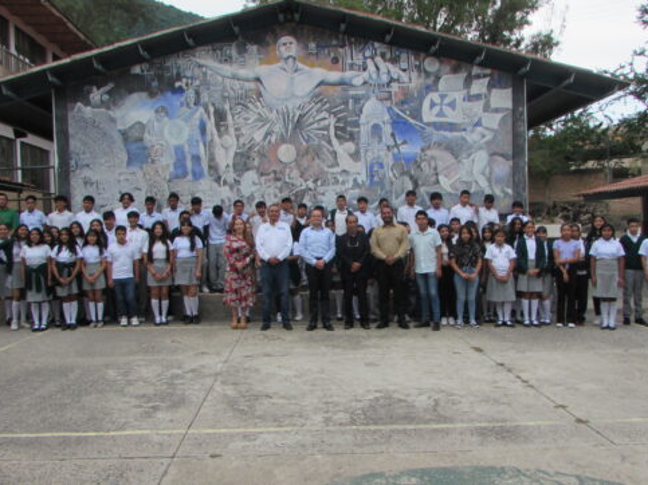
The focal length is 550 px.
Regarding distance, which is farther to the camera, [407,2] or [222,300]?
[407,2]

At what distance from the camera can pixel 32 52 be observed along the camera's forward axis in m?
22.9

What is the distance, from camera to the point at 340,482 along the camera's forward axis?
11.7ft

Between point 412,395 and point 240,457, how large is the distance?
1999 mm

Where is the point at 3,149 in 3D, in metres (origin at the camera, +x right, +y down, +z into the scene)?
(-11.38, -3.31, 19.57)

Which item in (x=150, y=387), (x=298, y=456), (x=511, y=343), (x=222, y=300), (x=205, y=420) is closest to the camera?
(x=298, y=456)

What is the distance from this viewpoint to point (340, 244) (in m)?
9.19

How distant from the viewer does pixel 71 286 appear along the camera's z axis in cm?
926

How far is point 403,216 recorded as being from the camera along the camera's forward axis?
34.7 feet

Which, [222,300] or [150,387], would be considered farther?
[222,300]

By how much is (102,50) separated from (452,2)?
67.4 feet

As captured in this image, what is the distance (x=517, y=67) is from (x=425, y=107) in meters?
2.08

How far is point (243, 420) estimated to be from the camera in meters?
4.77

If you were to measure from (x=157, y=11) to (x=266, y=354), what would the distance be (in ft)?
125

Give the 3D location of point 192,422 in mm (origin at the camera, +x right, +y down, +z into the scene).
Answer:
(-1126, 1546, 4716)

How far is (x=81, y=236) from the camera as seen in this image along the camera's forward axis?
952 cm

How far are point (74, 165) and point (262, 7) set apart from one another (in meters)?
5.03

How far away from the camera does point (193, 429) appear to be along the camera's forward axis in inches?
180

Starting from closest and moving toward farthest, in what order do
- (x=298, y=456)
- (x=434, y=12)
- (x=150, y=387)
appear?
(x=298, y=456)
(x=150, y=387)
(x=434, y=12)

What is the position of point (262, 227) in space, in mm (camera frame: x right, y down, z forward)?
(-1015, -253, 9052)

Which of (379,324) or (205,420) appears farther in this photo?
(379,324)

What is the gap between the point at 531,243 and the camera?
919cm

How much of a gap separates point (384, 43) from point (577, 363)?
7894mm
